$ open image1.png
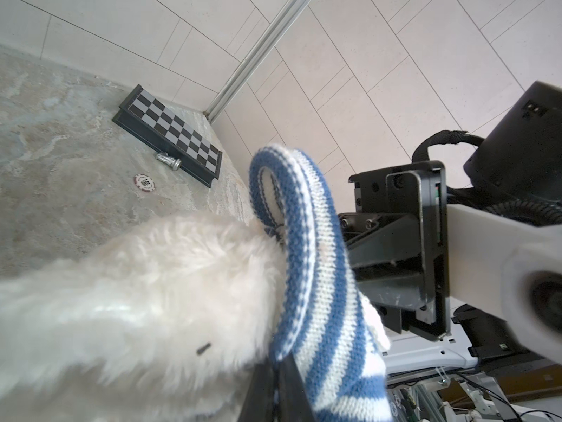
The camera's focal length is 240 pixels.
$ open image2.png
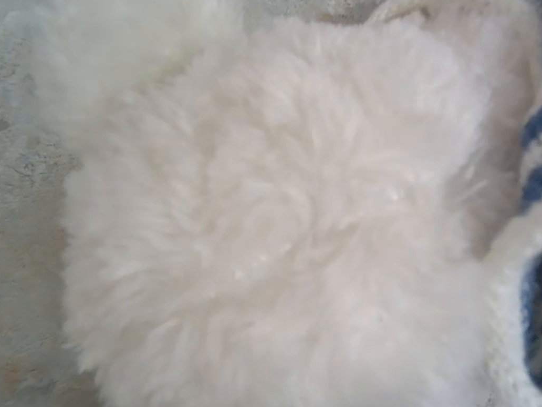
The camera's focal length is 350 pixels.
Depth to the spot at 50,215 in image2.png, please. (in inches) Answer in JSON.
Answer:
{"value_in": 6.1}
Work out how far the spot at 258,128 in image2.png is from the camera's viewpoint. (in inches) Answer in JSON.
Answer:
{"value_in": 2.9}
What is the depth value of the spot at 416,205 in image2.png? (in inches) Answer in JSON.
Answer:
{"value_in": 2.7}
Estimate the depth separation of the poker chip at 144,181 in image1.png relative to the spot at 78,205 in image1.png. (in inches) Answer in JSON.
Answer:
{"value_in": 4.6}
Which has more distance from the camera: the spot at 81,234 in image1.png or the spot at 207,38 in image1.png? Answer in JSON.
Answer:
{"value": "spot at 207,38 in image1.png"}
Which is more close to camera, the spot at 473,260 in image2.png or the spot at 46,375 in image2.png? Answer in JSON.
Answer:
{"value": "spot at 473,260 in image2.png"}
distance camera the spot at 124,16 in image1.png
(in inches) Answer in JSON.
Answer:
{"value_in": 20.0}
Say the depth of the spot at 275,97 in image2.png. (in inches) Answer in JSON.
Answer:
{"value_in": 2.9}
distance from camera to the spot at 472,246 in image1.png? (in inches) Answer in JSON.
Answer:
{"value_in": 4.9}
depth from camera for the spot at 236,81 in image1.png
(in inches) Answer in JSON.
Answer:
{"value_in": 32.2}
